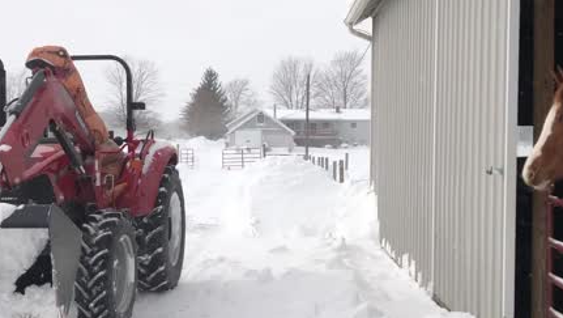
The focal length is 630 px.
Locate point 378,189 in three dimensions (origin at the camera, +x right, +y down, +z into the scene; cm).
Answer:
(146, 46, 968)

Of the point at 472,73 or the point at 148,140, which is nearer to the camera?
the point at 472,73

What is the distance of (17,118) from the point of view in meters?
3.97

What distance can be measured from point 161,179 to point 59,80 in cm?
161

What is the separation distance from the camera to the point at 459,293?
518 cm

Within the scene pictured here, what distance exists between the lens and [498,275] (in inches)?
170

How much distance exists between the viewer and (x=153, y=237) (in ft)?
18.6

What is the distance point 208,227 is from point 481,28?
747cm

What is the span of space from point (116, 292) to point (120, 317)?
8.7 inches

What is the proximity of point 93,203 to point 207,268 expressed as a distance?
242cm

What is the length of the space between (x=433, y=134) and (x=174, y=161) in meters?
2.64

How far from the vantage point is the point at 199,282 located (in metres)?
6.57

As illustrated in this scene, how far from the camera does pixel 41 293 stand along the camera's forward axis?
385 cm

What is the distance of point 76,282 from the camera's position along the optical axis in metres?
4.22

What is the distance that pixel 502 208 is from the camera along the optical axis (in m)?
4.22

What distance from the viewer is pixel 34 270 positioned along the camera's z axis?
3.87 meters

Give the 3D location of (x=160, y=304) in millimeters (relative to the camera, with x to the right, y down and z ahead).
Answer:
(-1119, 1336, 5706)

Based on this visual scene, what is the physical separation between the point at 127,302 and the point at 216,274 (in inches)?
84.2

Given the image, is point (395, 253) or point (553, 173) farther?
point (395, 253)

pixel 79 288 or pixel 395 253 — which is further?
pixel 395 253

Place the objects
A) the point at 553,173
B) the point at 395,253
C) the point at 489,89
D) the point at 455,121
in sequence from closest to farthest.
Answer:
the point at 553,173
the point at 489,89
the point at 455,121
the point at 395,253

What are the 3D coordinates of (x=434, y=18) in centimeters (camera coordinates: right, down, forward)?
(145, -133, 611)

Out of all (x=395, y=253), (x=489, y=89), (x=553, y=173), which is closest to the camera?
(x=553, y=173)
